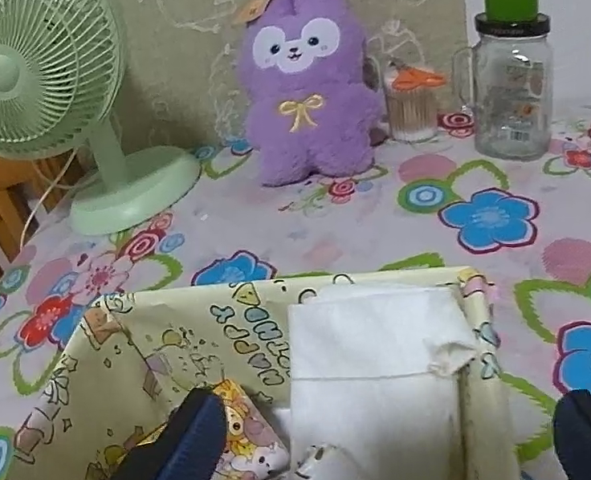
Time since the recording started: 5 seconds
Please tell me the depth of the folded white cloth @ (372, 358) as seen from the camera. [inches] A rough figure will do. The folded white cloth @ (372, 358) sits about 7 inches away.
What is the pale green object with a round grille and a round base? An electric fan
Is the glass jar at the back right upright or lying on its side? Upright
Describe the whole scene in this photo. A table with a colourful floral covering holds a pale green fan, a purple plush toy with a yellow bow, and glass containers toward the back. In front is an open, pale yellow patterned box or bin with a white folded item and a colourful cartoon-printed item inside. Dark gripper tips show at the lower edges.
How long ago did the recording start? The recording started 5 seconds ago.
